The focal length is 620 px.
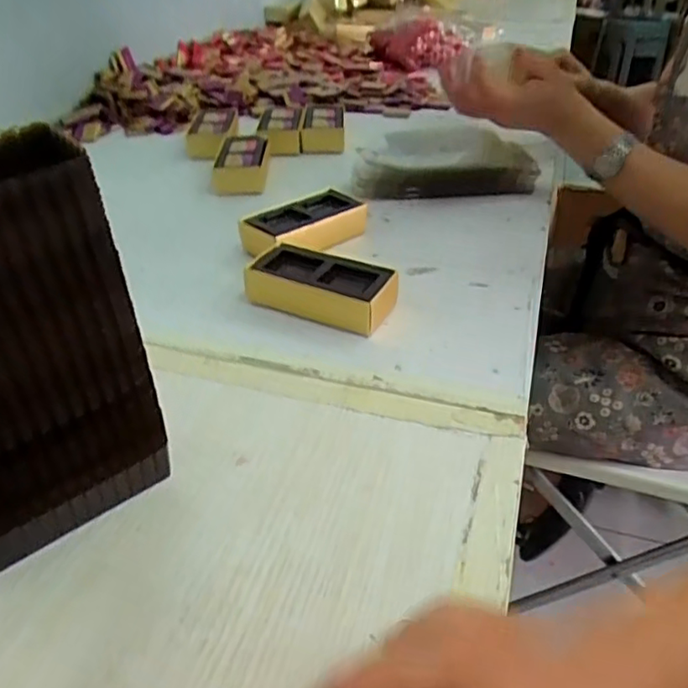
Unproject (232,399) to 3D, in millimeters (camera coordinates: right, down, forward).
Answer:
(-77, 38, 427)

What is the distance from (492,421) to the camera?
1.323ft

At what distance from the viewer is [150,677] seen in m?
0.273

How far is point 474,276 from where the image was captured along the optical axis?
55.3 cm

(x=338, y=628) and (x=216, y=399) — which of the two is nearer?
(x=338, y=628)

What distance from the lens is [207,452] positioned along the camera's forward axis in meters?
0.387

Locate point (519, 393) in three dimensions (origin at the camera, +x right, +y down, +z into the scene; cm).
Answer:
(12.1, 3.4, 42.6)

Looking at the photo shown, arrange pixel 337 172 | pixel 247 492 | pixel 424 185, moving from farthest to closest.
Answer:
1. pixel 337 172
2. pixel 424 185
3. pixel 247 492

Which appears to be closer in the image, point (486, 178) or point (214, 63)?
point (486, 178)

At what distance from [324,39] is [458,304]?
1045 mm

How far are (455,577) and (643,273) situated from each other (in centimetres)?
59.9

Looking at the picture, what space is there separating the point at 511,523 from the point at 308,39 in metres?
1.282

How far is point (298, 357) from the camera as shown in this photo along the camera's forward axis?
0.461 meters

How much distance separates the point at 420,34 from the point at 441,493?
105.2 cm

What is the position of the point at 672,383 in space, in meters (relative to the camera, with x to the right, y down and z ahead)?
(0.389, 0.046, 0.732)

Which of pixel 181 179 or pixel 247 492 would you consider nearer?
pixel 247 492

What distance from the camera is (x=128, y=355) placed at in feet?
1.010

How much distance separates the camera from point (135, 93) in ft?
3.131

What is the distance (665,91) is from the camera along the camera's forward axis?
31.22 inches

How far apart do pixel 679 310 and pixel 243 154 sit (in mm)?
552

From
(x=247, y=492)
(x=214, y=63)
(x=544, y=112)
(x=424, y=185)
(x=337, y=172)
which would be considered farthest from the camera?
(x=214, y=63)

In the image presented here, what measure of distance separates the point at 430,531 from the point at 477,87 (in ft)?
1.480

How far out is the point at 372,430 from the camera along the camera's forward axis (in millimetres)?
399
